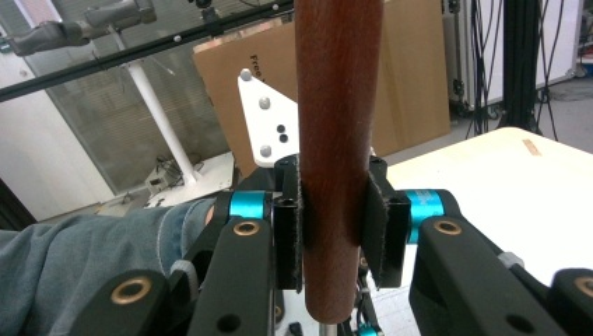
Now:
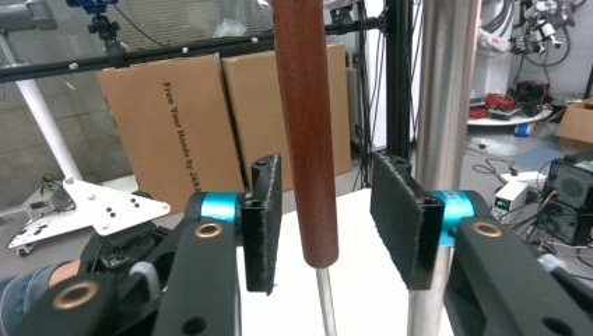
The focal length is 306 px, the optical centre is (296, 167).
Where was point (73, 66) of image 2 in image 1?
[177, 39]
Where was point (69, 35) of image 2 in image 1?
[165, 27]
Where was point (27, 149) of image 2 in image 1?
[142, 134]
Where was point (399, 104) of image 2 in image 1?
[523, 38]
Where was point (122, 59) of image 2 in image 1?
[217, 25]
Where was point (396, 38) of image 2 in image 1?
out of view
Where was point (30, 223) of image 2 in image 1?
[151, 197]
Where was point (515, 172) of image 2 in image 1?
out of view
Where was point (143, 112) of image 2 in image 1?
[234, 88]
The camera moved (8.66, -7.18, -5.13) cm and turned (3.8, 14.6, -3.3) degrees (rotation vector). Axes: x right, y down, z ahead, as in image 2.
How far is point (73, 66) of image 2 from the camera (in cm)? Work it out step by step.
Same point in image 1: (177, 39)
Lens distortion: small
Without the rotation = (177, 39) rotated by (-3.8, -14.6, 3.3) degrees = (89, 36)
Shift in y = 36 − 66 = -30 px
Pixels from centre = 36 − 167 = -131 px
Depth = (focal length × move down − pixels from centre × move ahead) / shift = (306 × (-7.18) − (-131) × (-5.13)) / (-30) = (-2197.08 − 672.03) / (-30) = -2869.11 / (-30) = 95.6 cm
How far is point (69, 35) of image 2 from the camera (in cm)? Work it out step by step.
Same point in image 1: (165, 27)
Lens distortion: small
Without the rotation = (165, 27) rotated by (-3.8, -14.6, 3.3) degrees = (75, 21)
Shift in y = 21 − 35 = -14 px
Pixels from centre = 21 − 167 = -146 px
Depth = (focal length × move down − pixels from centre × move ahead) / shift = (306 × (-7.18) − (-146) × (-5.13)) / (-14) = (-2197.08 − 748.98) / (-14) = -2946.06 / (-14) = 210.4 cm
